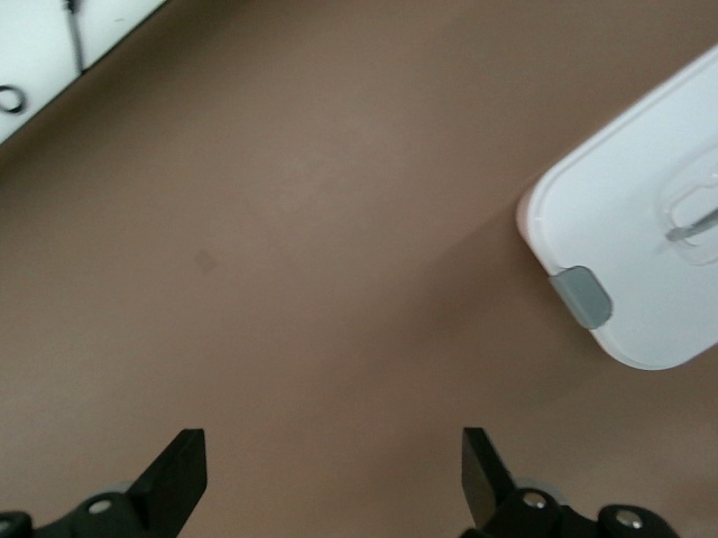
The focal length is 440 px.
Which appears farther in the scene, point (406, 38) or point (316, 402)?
point (316, 402)

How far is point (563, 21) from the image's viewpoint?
0.51 m

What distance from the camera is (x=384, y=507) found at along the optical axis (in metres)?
0.64

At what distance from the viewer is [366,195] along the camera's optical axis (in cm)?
55.9

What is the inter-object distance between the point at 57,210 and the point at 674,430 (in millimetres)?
896

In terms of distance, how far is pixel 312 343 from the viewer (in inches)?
23.28

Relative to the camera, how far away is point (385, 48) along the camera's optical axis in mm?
528

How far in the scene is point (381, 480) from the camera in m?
0.63

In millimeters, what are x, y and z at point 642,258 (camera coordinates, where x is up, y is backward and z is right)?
(15, -410, 266)

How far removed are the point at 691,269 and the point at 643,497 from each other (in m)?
0.40

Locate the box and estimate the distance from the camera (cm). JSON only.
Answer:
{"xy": [641, 247], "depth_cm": 40.8}

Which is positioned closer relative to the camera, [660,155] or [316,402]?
[660,155]

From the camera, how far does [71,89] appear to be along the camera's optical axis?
21.66 inches

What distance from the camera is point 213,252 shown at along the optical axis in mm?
575

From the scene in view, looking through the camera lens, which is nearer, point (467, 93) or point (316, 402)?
point (467, 93)

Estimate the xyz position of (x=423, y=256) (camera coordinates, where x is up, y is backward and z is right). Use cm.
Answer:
(2.3, -56.9, 8.0)

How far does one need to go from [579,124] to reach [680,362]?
294 mm

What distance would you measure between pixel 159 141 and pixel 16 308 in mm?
314
